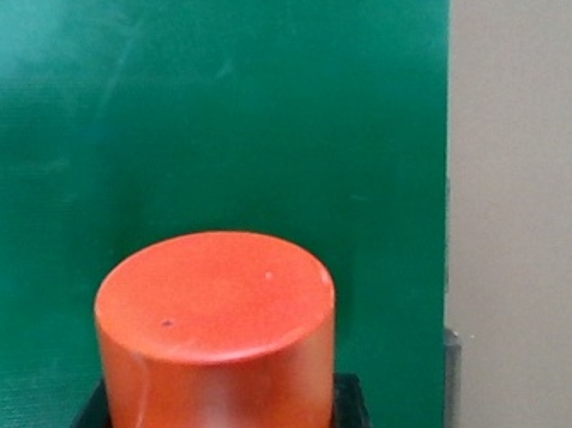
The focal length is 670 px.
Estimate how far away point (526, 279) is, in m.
0.27
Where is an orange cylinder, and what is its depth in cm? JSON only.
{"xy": [214, 319], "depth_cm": 11.5}
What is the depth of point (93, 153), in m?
0.16
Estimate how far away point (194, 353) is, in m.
0.11
